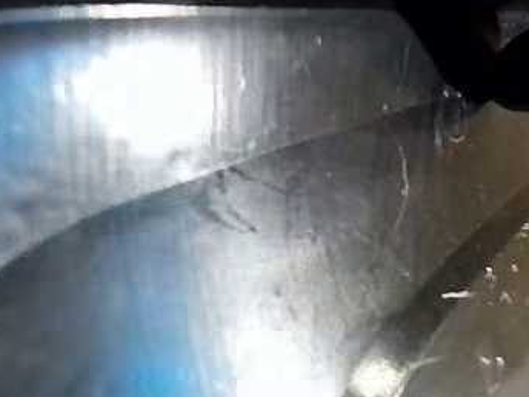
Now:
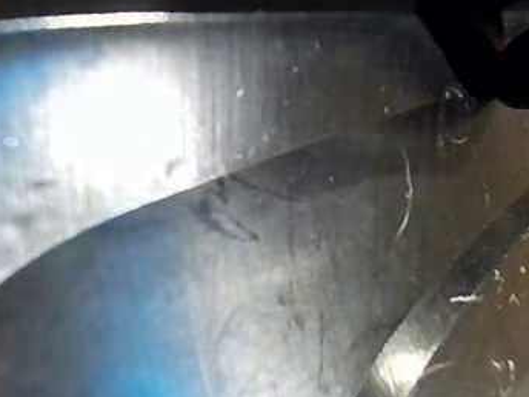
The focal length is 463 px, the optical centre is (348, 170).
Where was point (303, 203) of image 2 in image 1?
moved
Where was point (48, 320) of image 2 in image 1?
moved
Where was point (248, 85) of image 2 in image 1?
moved
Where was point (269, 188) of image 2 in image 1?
moved
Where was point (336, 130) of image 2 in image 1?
moved
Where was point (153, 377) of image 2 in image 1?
moved
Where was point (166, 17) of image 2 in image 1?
moved
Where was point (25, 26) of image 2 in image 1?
moved
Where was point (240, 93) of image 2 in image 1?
moved
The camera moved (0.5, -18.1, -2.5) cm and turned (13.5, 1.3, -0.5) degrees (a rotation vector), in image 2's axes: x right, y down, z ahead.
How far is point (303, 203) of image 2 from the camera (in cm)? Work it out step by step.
Match in image 1: it moved, so can't triangulate
Depth: about 11.2 cm
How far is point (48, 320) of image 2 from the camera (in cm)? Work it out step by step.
Match in image 1: it moved, so can't triangulate
Depth: about 8.2 cm
